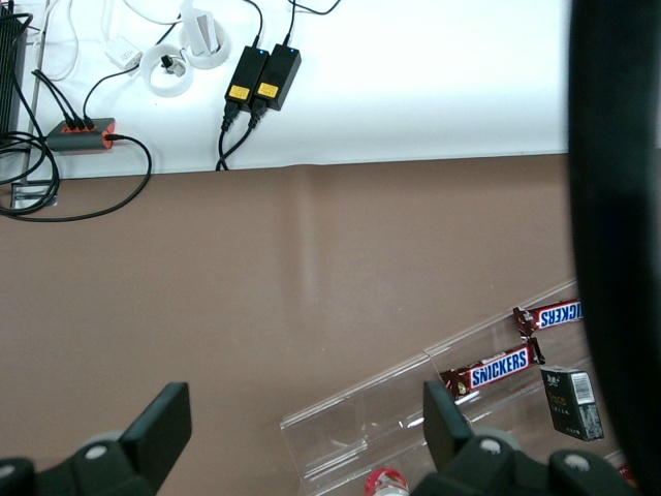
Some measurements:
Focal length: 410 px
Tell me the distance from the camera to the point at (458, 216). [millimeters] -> 636 millimetres
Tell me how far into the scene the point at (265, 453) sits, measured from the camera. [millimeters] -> 542 millimetres
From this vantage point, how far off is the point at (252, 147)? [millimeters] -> 666 millimetres
